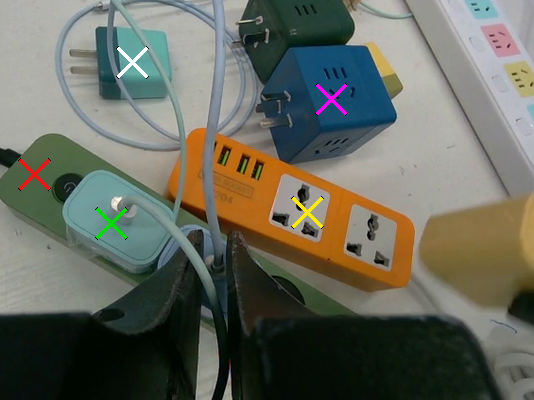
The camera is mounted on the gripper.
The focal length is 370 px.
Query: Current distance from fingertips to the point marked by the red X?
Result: The fingertips are 105 millimetres from the point marked by the red X.
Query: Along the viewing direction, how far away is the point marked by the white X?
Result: Roughly 227 millimetres from the viewpoint.
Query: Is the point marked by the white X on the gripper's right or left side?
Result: Left, that's it.
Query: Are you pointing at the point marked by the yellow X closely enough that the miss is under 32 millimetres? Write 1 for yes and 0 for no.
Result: 0
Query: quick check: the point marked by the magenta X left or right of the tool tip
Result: Right.
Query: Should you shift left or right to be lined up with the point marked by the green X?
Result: Easy: left.
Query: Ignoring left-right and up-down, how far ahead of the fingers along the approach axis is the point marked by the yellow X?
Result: Close to 50 millimetres.
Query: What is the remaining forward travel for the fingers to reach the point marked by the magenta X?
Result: Looks like 100 millimetres.
